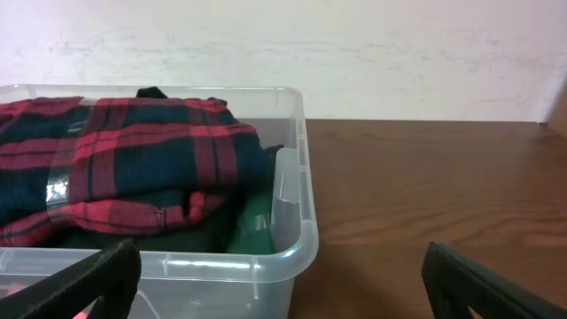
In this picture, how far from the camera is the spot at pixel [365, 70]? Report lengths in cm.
56.4 centimeters

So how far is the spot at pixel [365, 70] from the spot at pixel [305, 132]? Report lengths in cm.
36.9 centimeters

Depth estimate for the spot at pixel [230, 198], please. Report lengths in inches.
9.5 inches

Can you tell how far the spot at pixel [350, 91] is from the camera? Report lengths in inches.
23.1 inches

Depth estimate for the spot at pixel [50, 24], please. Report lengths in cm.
53.3 centimeters

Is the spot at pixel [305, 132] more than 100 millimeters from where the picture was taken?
yes

